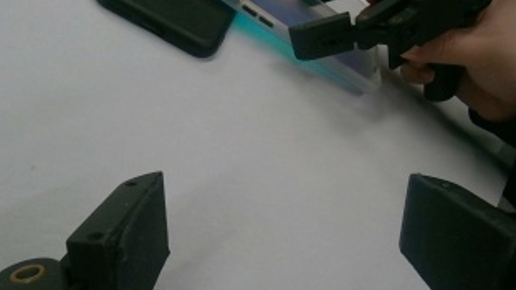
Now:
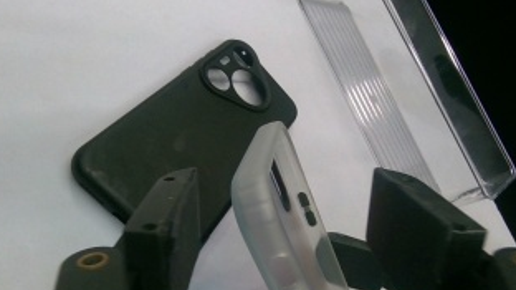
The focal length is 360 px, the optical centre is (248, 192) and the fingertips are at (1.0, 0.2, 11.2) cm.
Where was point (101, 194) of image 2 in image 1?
[124, 7]
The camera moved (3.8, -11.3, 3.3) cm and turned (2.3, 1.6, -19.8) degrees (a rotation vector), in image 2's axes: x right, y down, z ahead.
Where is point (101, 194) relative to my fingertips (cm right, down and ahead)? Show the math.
Same point in image 1: (124, 7)
Lens distortion: small
Without the rotation = (124, 7) rotated by (-2.3, -1.6, 19.8) degrees = (183, -9)
Shift in y = -9 − 194 = -203 px
Pixels from centre = -9 − 192 = -201 px
Depth = (focal length × move down − pixels from centre × move ahead) ÷ shift = (360 × (-11.3) − (-201) × 3.3) ÷ (-203) = (-4068 − (-663.3)) ÷ (-203) = -3404.7 ÷ (-203) = 16.8 cm
Right of the camera = (x − centre x) × depth ÷ focal length = (101 − 248) × 16.8 ÷ 360 = -6.9 cm
Down from the camera = (y − centre y) × depth ÷ focal length = (194 − 192) × 16.8 ÷ 360 = 0.1 cm
From the fingertips = (right, down, depth) − fingertips = (-6.9, 0.1, 16.8) − (1.0, 0.2, 11.2) = (-7.9, -0.1, 5.6) cm
Between the fingers? no
